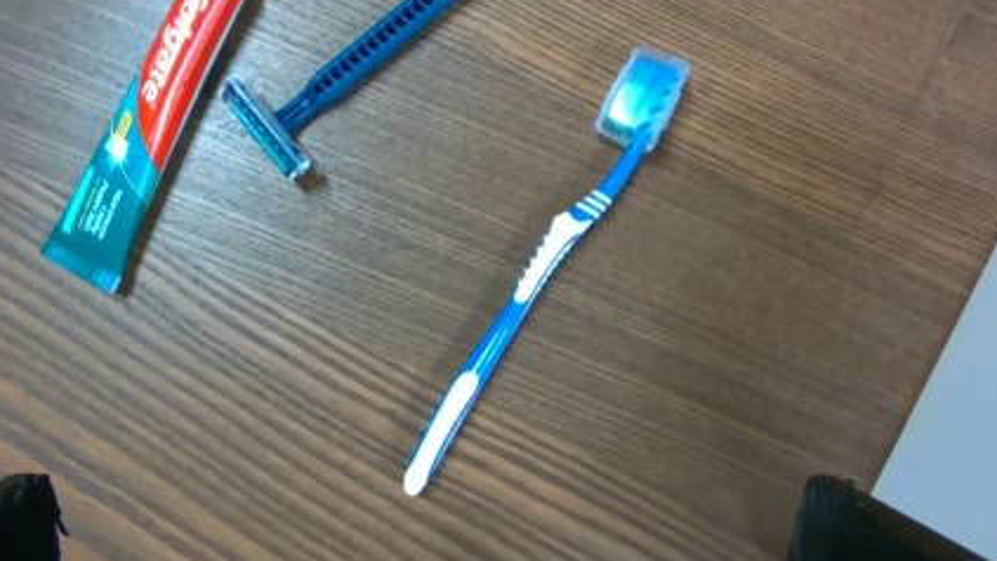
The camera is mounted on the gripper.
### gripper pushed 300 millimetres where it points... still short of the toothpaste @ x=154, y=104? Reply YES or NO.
NO

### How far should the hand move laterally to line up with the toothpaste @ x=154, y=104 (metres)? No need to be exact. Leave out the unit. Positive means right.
-0.10

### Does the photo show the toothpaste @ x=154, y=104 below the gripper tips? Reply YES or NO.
NO

